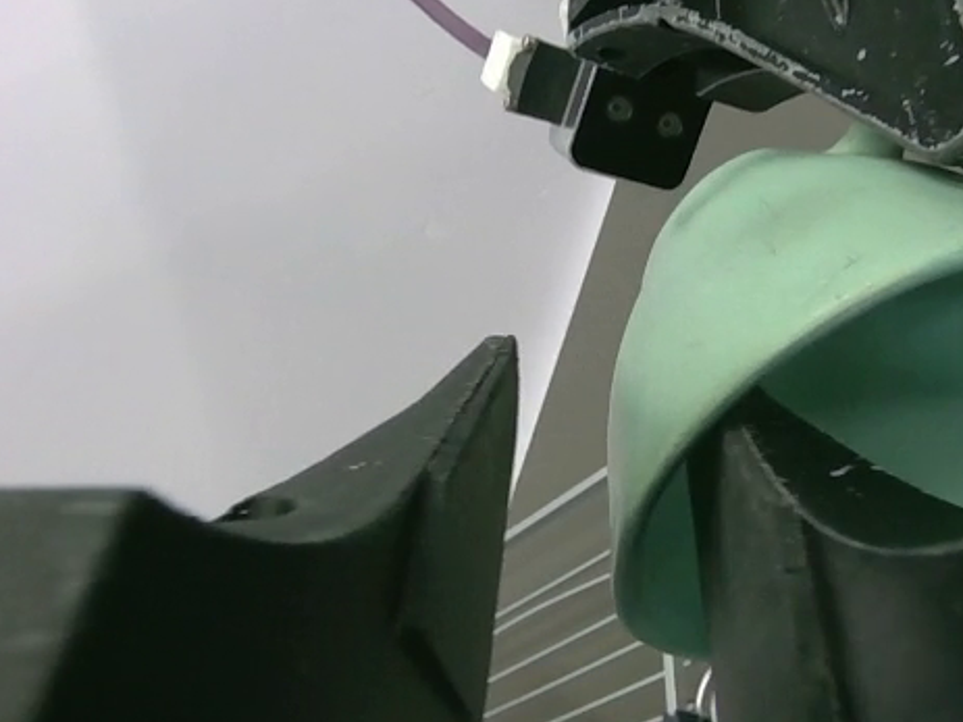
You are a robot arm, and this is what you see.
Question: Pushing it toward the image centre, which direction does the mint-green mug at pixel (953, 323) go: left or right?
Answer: left

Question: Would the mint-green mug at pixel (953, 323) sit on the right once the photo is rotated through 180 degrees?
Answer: no

